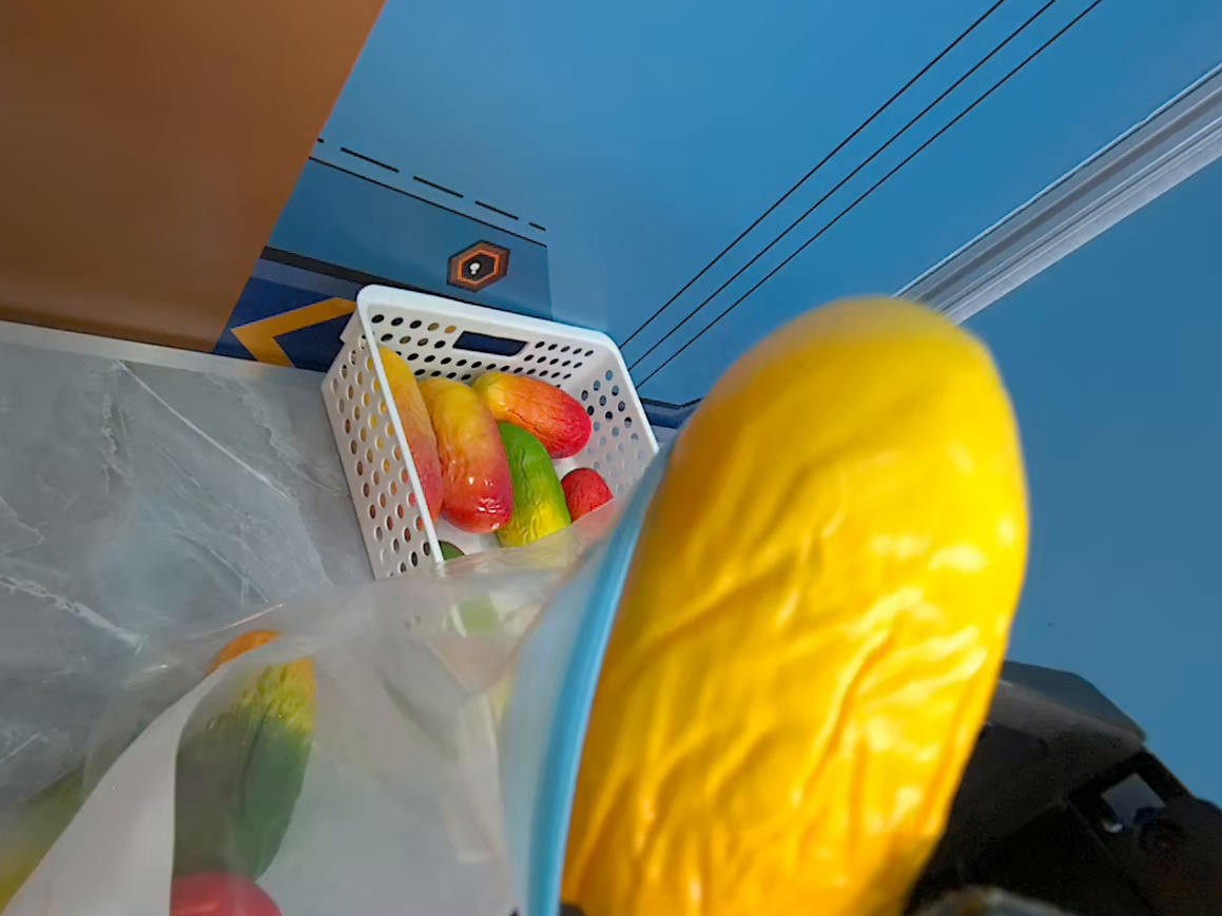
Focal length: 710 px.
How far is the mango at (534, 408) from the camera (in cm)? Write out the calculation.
Real size ≈ 10.3 cm
Endpoints: (483, 374), (586, 443)
Size in the image = √((586 − 483)² + (443 − 374)²) = 124 px
Distance = focal length × real size ÷ size in the image = 710 × 10.3 ÷ 124 = 59.0 cm
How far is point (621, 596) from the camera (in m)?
0.095
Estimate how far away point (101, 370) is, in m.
0.405
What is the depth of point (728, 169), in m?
0.480
